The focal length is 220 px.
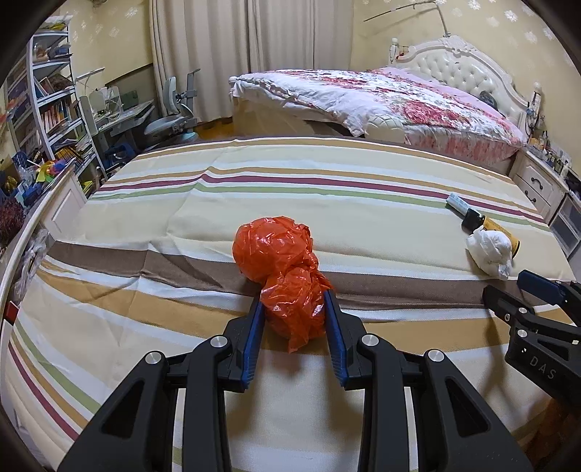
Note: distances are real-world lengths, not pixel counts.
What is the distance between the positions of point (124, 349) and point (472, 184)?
0.426 meters

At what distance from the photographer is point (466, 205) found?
0.610 ft

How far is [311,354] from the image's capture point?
0.114 metres

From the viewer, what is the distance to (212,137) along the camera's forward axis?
2.053 m

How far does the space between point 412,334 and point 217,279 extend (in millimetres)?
135

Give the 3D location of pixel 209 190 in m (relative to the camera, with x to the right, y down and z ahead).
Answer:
(-0.091, -0.058, 0.224)

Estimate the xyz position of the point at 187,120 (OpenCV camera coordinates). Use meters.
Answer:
(-0.964, -1.117, 1.628)

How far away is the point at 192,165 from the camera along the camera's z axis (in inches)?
10.81

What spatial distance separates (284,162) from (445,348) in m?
0.252

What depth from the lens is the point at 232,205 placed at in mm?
205

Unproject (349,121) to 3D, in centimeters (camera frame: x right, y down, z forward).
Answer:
(13.4, -29.1, 46.1)

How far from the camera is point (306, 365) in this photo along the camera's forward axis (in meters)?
0.109

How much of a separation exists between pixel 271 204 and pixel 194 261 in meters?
0.087

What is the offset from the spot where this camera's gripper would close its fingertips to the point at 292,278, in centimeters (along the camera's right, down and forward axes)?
(0.0, -1.8, -2.4)

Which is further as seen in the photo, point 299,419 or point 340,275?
point 340,275

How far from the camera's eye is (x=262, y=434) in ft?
0.270

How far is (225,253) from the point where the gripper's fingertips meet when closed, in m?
0.067

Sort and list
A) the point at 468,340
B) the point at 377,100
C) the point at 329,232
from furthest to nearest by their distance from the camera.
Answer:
the point at 377,100 → the point at 329,232 → the point at 468,340

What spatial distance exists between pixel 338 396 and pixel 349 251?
0.102 metres

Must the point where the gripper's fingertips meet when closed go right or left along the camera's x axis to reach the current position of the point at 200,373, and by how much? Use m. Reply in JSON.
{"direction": "left", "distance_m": 0.029}

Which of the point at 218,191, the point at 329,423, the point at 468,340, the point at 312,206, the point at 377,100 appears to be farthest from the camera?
the point at 377,100

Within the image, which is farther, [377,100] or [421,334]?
[377,100]

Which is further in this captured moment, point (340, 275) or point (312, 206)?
point (312, 206)

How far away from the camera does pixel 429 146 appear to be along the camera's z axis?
52.6 centimetres

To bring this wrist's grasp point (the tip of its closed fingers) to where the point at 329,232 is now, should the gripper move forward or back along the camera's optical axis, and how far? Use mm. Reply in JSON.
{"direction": "forward", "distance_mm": 47}

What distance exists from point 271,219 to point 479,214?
202mm

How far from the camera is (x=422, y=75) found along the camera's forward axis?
1.507 m
